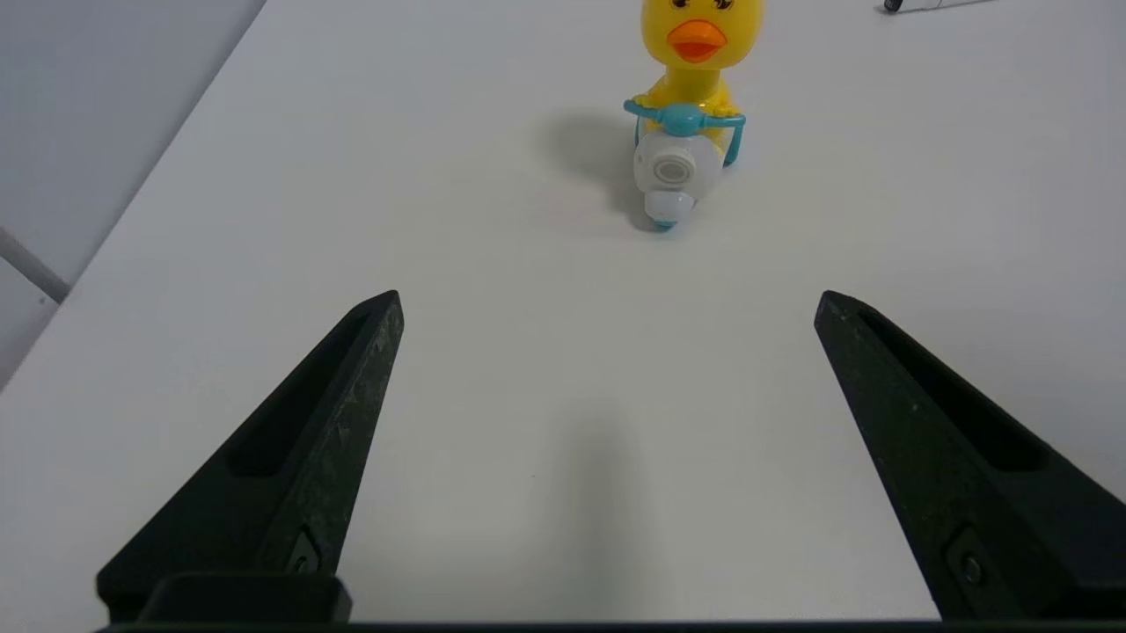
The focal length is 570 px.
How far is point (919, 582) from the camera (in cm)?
17.9
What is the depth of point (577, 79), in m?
0.379
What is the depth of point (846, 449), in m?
0.208
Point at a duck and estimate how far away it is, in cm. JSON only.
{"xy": [698, 32], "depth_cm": 22.3}
